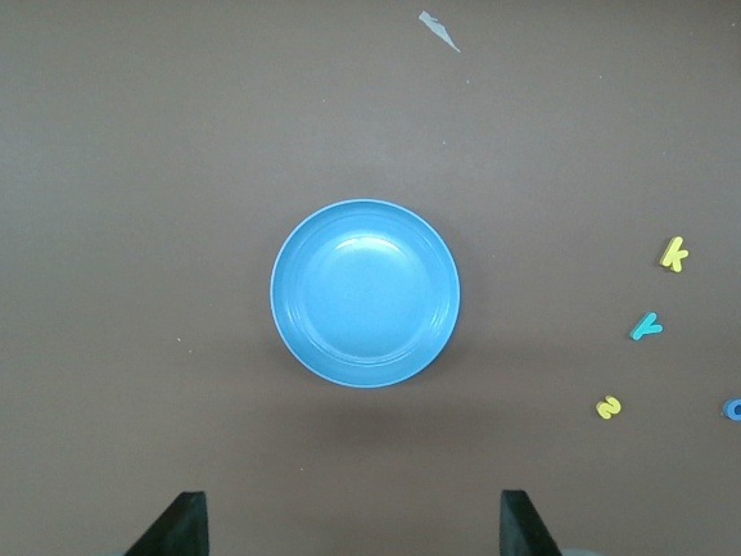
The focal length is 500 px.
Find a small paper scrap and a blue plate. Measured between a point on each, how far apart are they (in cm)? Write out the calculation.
Small paper scrap: pixel (432, 22), depth ≈ 50.4 cm
Blue plate: pixel (364, 276), depth ≈ 53.6 cm
Offset across the image ≈ 26.7 cm
Depth offset = 53.6 - 50.4 = 3.2 cm
Straight-line distance = √(offset across the image² + depth offset²) = √(26.7² + 3.2²) = 26.9 cm
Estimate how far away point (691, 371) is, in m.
0.549
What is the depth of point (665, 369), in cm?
54.9
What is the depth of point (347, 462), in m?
0.572
